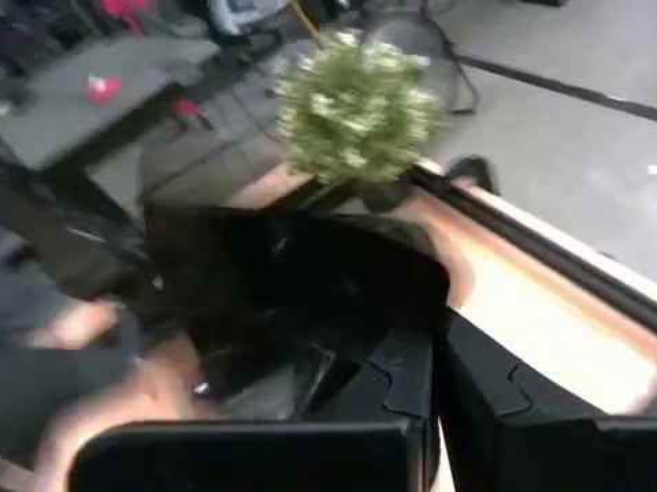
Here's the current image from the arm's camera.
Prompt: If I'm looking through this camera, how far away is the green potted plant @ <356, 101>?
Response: 44.8 centimeters.

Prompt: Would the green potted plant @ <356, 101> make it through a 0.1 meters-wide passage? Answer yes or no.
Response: No.

